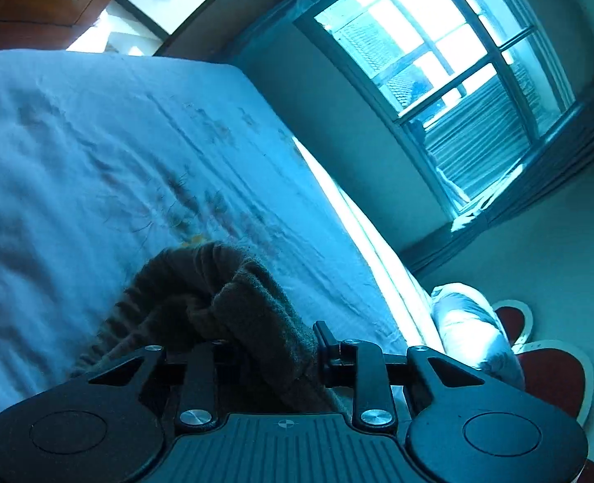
**Camera distance of the blue floral bedsheet @ 59,166?**
Its depth is about 0.6 feet.

**Camera distance of the point at 370,70?**
Its depth is about 5.4 feet.

**Camera distance of the point at 269,90?**
Its depth is about 4.9 feet.

**Camera distance of the point at 39,298?**
Its depth is about 0.4 feet.

